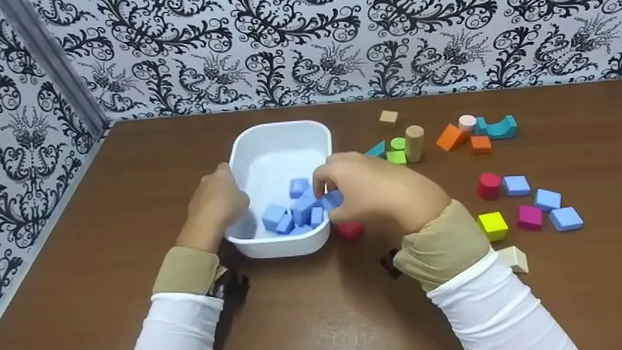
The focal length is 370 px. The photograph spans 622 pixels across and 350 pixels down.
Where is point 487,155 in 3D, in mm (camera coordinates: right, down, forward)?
(304, -34, 634)

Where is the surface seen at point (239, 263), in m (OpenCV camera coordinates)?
(-0.103, 0.128, 0.545)

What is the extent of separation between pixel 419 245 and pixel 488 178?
0.275 metres

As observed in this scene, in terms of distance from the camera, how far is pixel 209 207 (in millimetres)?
497

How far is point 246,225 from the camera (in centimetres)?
59.0

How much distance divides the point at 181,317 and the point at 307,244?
0.185 meters

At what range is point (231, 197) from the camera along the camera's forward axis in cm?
52.0

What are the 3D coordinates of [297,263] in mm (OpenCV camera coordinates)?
(-19, 127, 538)

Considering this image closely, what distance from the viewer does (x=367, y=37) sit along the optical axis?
0.700 m

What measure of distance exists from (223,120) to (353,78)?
305 millimetres

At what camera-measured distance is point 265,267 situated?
21.13 inches

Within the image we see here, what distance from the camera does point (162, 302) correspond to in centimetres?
42.6

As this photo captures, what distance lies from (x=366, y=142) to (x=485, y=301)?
447 mm

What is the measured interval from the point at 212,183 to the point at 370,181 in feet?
0.804

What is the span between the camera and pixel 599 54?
2.370 feet

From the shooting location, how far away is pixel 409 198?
36.6 centimetres

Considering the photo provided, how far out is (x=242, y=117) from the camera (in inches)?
33.66
